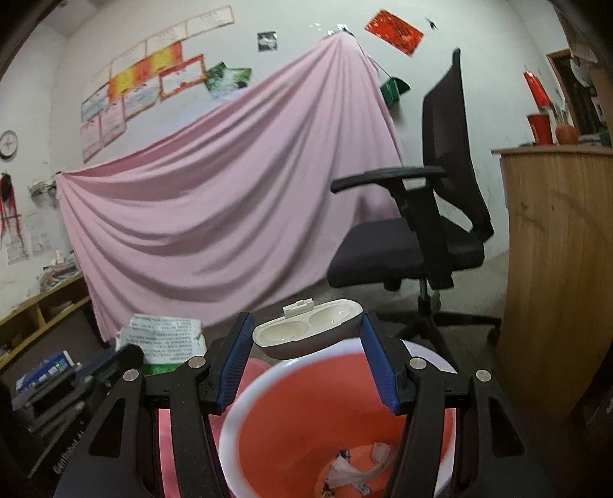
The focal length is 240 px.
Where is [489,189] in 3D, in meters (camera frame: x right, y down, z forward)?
(1.139, -0.408, 1.078)

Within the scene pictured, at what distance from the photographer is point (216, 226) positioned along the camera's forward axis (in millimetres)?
974

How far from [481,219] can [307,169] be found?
0.73 m

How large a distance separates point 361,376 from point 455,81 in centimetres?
64.5

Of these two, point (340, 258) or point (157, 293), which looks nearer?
point (340, 258)

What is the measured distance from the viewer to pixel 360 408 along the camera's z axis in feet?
1.04

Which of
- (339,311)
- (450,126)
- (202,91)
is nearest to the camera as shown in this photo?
(339,311)

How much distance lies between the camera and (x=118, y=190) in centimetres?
87.8

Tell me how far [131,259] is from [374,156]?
1.26 m

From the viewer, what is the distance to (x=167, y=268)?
38.73 inches

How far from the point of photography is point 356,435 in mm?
342

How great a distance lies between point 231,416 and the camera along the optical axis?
23.0 centimetres

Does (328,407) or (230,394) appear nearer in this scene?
(230,394)

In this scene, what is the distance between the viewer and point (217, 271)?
1013mm

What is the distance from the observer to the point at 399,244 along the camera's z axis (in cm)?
56.5

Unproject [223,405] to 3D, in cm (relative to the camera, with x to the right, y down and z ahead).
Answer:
(-2.7, 4.9, 6.3)

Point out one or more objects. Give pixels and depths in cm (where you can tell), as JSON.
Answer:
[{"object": "white plastic shell tray", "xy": [307, 333], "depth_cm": 10.4}, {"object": "wooden counter", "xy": [559, 245]}]

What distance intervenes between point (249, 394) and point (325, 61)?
1.28 m
